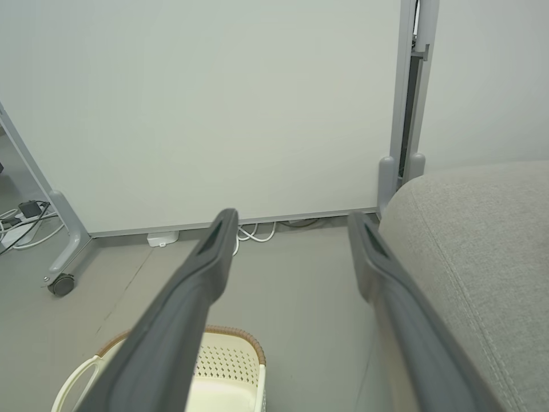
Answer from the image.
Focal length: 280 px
Question: Give the 3D distance separating the spot at (x=543, y=48) and the spot at (x=454, y=137). Answer in a sentence.
Answer: It comes to 252 millimetres.

Question: distance from camera to the spot at (x=62, y=308)? Tell me briefly.
Answer: About 786 millimetres from the camera.

Question: Is the spot at (x=543, y=48) farther from the camera than the spot at (x=27, y=46), or is it the other way around? Answer in a sentence.
Answer: The spot at (x=27, y=46) is the more distant one.

Question: Which is more close to camera, the spot at (x=396, y=226) or the spot at (x=386, y=174)? Answer in a sentence.
Answer: The spot at (x=396, y=226) is nearer the lens.

Question: Does the gap between the lens and the spot at (x=237, y=143) exceed 300 millimetres?
Answer: Yep.

